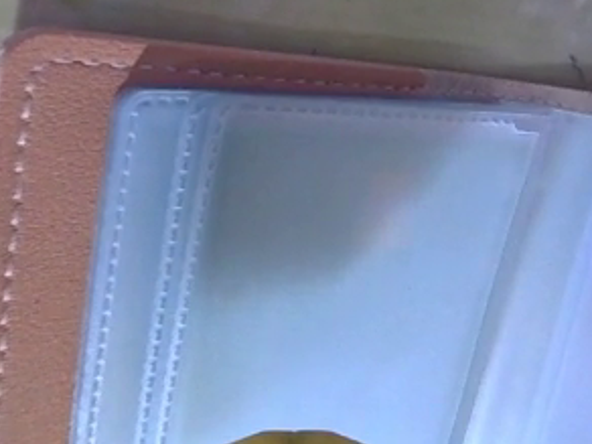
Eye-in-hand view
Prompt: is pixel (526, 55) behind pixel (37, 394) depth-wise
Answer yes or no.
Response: yes

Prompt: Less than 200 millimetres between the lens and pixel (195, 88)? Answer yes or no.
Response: yes

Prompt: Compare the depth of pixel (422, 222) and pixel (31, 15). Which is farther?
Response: pixel (422, 222)

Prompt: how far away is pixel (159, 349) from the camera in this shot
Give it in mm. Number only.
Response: 95

